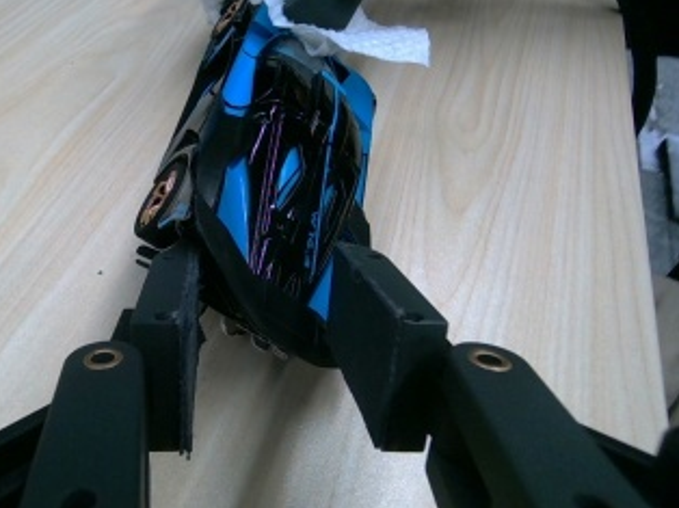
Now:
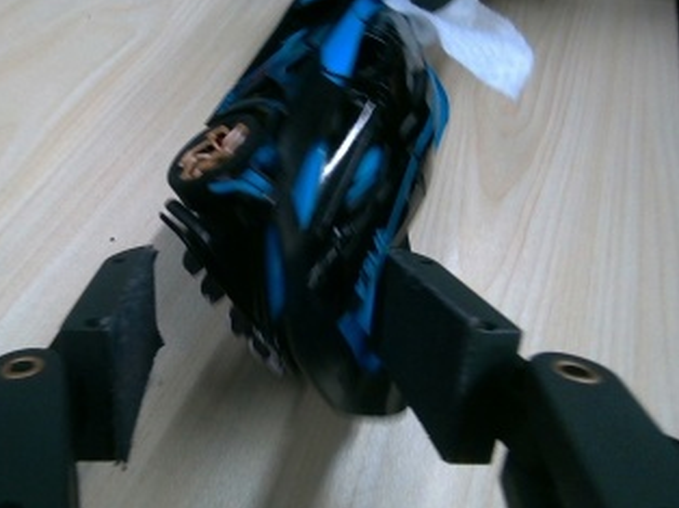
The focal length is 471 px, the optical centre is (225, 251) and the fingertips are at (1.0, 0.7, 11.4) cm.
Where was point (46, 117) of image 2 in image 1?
[35, 161]
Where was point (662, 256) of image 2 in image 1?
[614, 257]
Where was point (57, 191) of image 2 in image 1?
[47, 230]
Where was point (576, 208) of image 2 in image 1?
[533, 217]
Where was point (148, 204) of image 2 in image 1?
[131, 238]
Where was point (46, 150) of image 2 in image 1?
[36, 192]
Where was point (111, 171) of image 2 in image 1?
[97, 209]
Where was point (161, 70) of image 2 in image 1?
[140, 109]
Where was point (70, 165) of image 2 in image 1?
[58, 205]
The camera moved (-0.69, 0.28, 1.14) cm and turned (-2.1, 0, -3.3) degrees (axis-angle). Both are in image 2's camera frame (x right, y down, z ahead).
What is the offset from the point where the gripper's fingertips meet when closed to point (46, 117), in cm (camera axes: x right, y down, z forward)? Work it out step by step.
Same point in image 1: (35, 161)
Lens distortion: small
Corrected for the turn = (35, 161) rotated by (2.1, 0, 3.3) degrees = (39, 132)
Parallax in y = 132 - 117 = 15 px
Pixels from centre = 132 - 251 = -119 px
Depth = (focal length · move down - pixels from centre · move ahead) / parallax = (471 · 0.28 - (-119) · 1.14) / 15 = (131.88 - (-135.66)) / 15 = 267.54 / 15 = 17.8 cm
Right of the camera = (x - centre x) · depth / focal length = (46 - 225) · 17.8 / 471 = -6.8 cm
Down from the camera = (y - centre y) · depth / focal length = (117 - 251) · 17.8 / 471 = -5.1 cm
From the fingertips = (right, down, depth) - fingertips = (-6.8, -5.1, 17.8) - (1.0, 0.7, 11.4) = (-7.8, -5.8, 6.4) cm
Between the fingers? no
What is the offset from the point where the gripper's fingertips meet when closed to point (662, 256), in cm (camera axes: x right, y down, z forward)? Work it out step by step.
Same point in image 1: (614, 257)
Lens distortion: small
Corrected for the turn = (614, 257) rotated by (2.1, 0, 3.3) degrees = (613, 262)
Parallax in x = 613 - 662 = -49 px
Pixels from centre = 613 - 225 = 388 px
Depth = (focal length · move right - pixels from centre · move ahead) / parallax = (471 · (-0.69) - 388 · 1.14) / (-49) = (-324.99 - 442.32) / (-49) = -767.31 / (-49) = 15.7 cm
Right of the camera = (x - centre x) · depth / focal length = (662 - 225) · 15.7 / 471 = 14.6 cm
Down from the camera = (y - centre y) · depth / focal length = (256 - 251) · 15.7 / 471 = 0.2 cm
From the fingertips = (right, down, depth) - fingertips = (14.6, 0.2, 15.7) - (1.0, 0.7, 11.4) = (13.6, -0.5, 4.3) cm
Between the fingers? no
